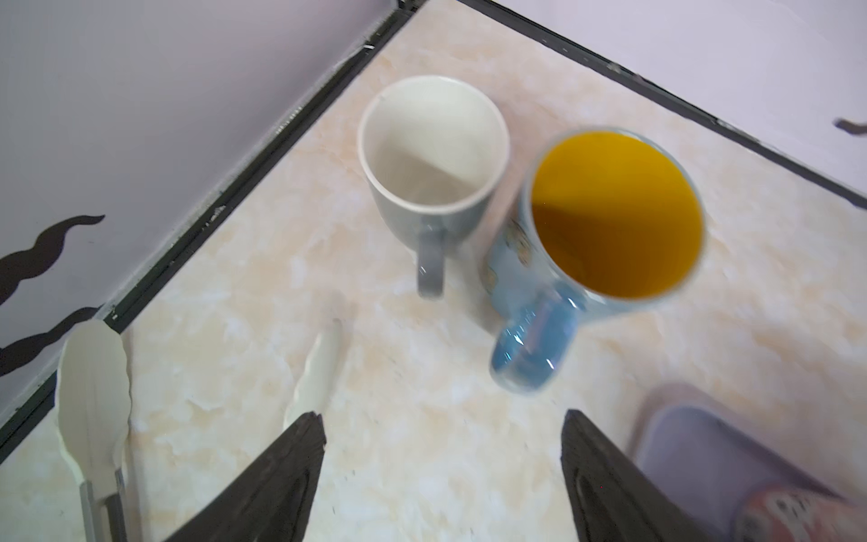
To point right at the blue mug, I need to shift 48 millimeters right and 11 millimeters up.
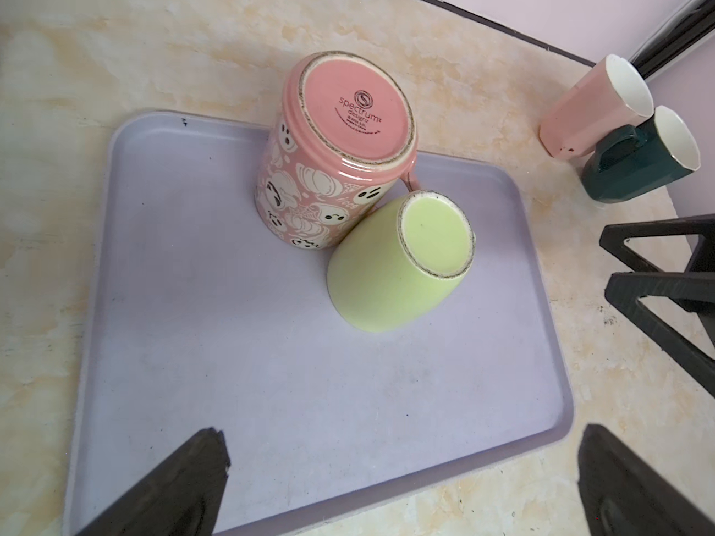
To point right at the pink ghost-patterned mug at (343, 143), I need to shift 29 millimeters left and 41 millimeters up.
